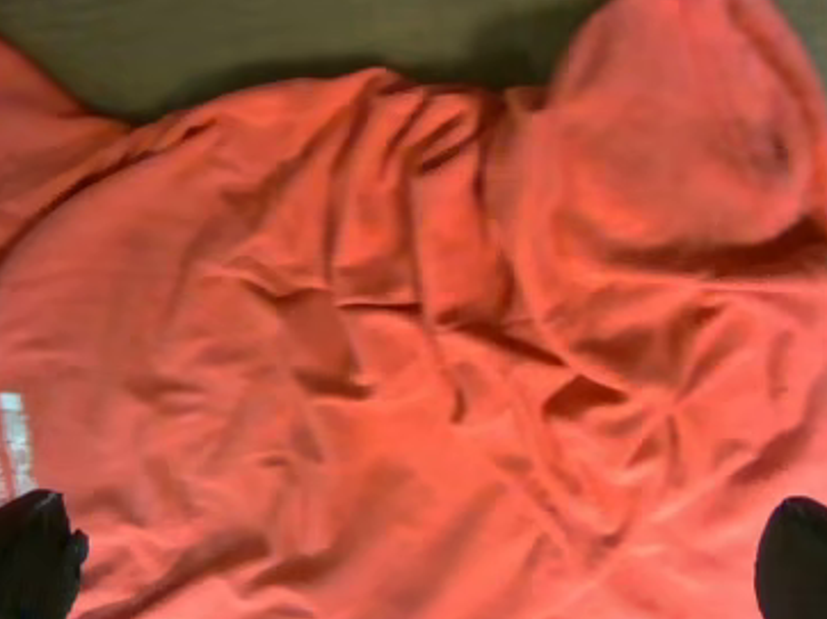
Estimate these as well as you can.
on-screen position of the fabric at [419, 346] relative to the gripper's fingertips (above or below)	above
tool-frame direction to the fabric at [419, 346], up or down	down
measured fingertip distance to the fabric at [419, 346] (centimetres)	22.5
